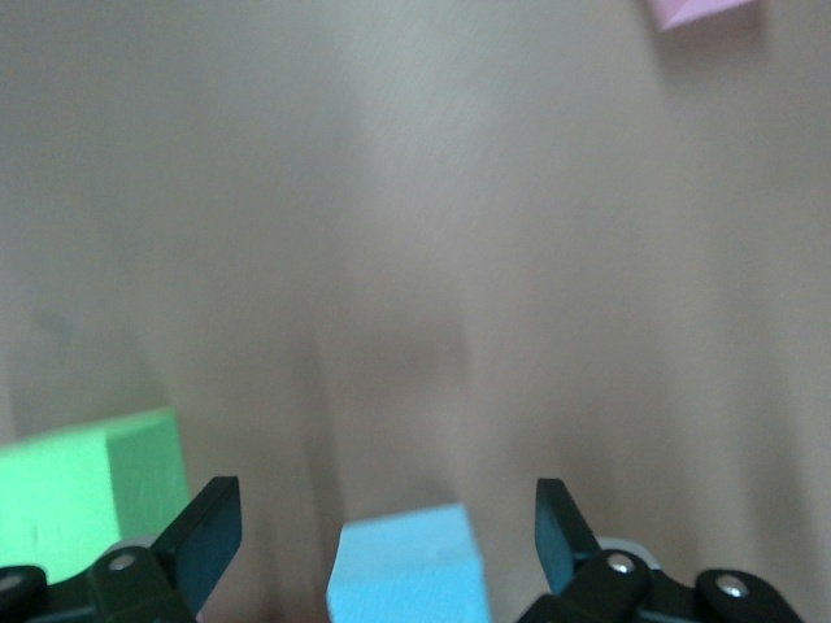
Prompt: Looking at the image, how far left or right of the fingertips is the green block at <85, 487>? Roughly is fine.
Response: 0.11 meters to the left

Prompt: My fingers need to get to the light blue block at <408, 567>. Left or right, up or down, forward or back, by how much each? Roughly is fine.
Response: 0.01 meters to the right; 0.03 meters down; 0.01 meters forward

